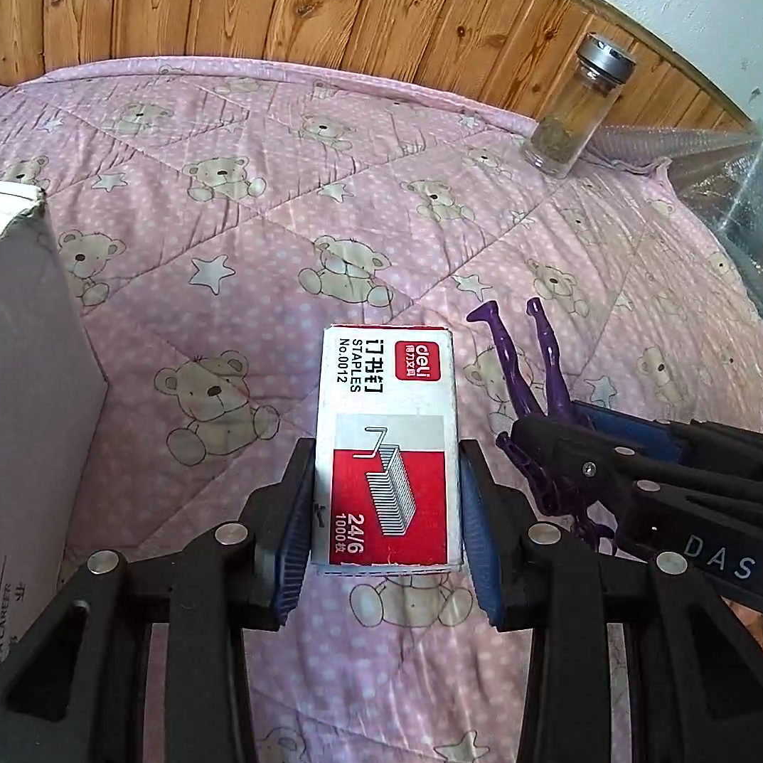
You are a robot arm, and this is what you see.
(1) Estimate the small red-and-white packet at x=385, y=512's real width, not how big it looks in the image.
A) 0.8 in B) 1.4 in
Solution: B
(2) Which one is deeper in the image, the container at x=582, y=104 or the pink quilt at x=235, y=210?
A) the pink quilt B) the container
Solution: B
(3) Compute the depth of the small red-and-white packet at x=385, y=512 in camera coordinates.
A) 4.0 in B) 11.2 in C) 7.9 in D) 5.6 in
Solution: A
